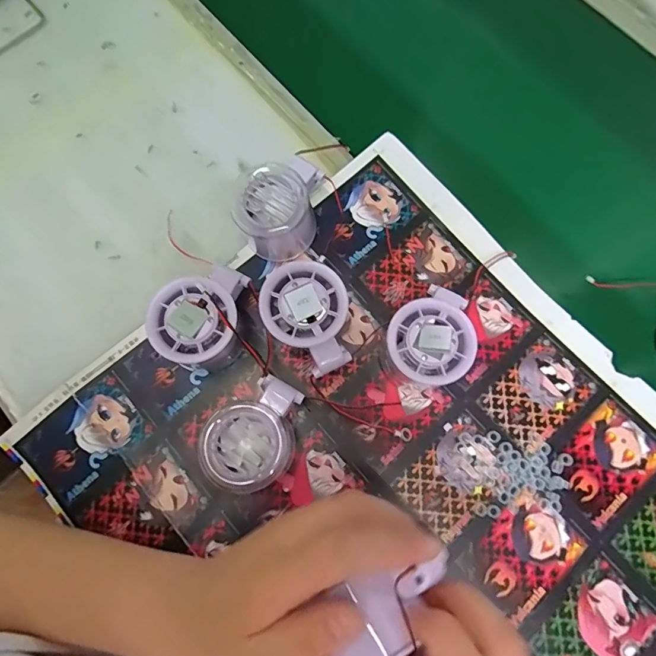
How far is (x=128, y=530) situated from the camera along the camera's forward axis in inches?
11.94

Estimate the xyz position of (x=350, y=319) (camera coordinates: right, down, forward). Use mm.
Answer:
(18, -6, 348)

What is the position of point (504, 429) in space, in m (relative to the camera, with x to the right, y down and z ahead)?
(0.134, 0.077, 0.329)

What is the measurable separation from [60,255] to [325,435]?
0.26 meters

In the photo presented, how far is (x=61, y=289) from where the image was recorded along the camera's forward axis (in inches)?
13.72

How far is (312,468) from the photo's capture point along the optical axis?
1.049 feet

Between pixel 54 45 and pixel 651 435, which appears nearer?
pixel 651 435

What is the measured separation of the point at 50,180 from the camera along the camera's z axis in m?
0.37

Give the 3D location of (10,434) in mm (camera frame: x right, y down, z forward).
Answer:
(-233, 78, 317)

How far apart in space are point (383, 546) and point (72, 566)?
19.1 centimetres

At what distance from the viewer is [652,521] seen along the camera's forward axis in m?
0.31

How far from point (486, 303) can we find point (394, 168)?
5.53 inches

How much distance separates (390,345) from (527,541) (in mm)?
173

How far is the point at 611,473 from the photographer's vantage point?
321 mm

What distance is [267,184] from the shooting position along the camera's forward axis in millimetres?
322

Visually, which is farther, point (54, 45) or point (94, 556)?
point (54, 45)

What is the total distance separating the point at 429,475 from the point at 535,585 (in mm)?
100

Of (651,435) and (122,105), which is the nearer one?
(651,435)

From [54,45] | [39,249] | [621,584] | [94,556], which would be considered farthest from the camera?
[54,45]

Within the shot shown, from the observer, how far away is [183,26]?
0.42m

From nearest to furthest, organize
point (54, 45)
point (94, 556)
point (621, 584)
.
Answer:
point (94, 556) < point (621, 584) < point (54, 45)

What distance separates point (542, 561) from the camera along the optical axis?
0.30m

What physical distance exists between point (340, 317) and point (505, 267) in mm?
154
